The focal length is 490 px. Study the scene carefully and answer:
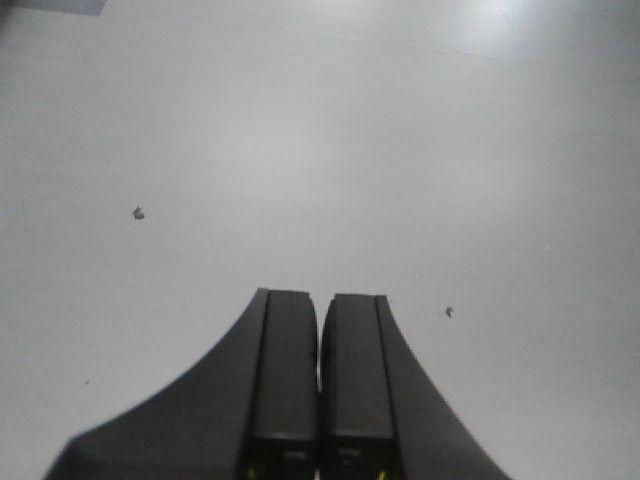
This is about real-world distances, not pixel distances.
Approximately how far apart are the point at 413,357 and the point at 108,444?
0.057 meters

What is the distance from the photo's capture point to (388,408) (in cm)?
7.8

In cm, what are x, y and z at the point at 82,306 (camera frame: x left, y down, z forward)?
(58.2, 22.8, 128.0)

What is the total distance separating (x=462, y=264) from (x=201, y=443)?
129.2 cm

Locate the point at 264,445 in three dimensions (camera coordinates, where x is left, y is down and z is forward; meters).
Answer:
(0.006, 0.033, 0.072)

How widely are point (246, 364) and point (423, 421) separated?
3.1cm

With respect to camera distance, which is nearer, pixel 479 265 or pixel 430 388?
pixel 430 388

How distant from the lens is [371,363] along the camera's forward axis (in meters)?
0.089

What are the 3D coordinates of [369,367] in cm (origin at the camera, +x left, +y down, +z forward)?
(-1.1, 2.6, 8.8)

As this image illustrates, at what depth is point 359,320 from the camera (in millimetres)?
101

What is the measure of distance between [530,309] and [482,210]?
30.8 centimetres

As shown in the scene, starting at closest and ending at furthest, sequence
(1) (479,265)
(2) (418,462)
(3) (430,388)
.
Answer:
1. (2) (418,462)
2. (3) (430,388)
3. (1) (479,265)

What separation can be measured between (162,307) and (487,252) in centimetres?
92.6

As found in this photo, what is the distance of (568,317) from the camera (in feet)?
4.279

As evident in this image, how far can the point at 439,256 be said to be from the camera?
116.6cm

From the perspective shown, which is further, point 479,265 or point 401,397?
point 479,265

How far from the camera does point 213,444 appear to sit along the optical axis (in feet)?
0.204

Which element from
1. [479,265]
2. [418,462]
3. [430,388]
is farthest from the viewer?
[479,265]

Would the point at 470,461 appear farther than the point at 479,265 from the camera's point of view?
No

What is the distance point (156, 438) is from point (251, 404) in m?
0.017

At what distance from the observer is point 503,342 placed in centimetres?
124.0

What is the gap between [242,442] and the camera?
0.064 m

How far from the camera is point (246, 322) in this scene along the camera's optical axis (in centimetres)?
10.1
